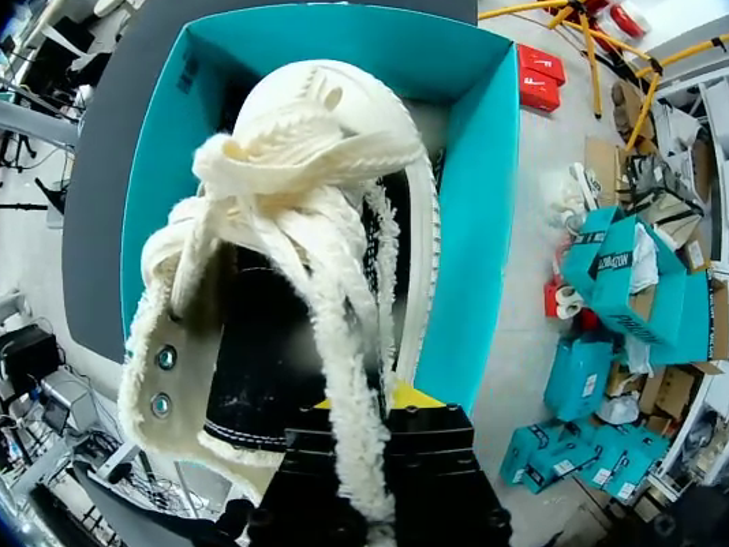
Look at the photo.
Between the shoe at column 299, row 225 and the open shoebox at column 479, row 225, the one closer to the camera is the shoe.
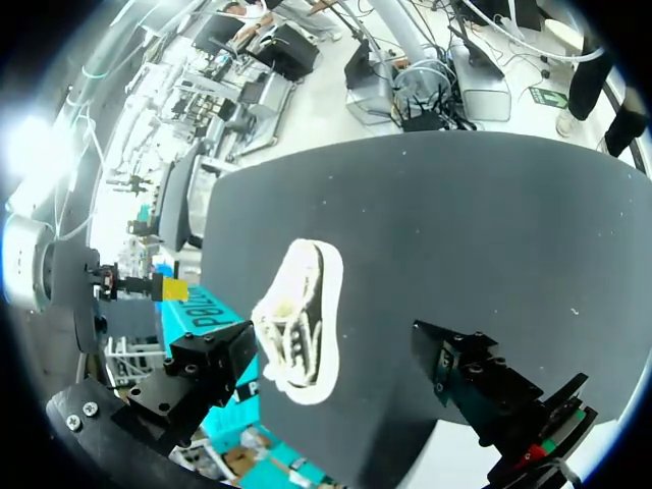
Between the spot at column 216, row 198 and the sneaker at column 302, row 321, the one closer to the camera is the sneaker at column 302, row 321.
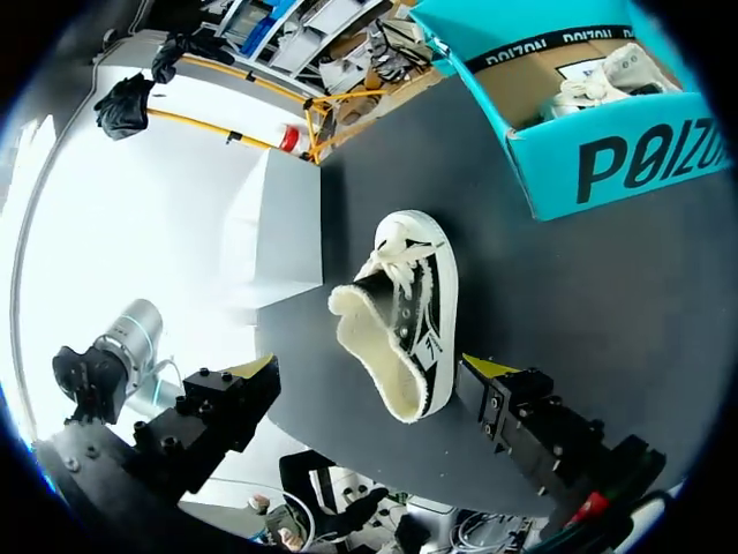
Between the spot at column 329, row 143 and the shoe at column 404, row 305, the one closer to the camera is the shoe at column 404, row 305.
